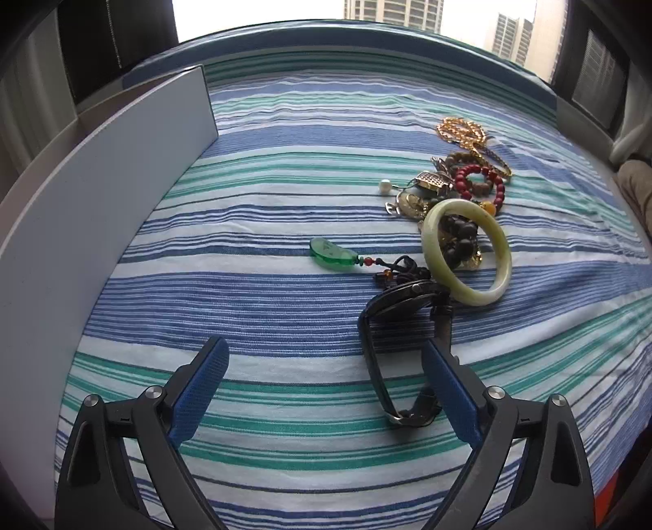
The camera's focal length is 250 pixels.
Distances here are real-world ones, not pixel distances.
dist pixel (x=437, y=391) to pixel (x=115, y=347):
19.4 centimeters
distance camera to pixel (x=458, y=136):
26.5 centimeters
pixel (x=126, y=213) depth from viewpoint:
16.0 centimeters
sensor-to-pixel (x=199, y=321) distance:
13.8 centimeters
camera proximity pixel (x=437, y=391) vs pixel (x=115, y=347):
pixel (x=437, y=391)
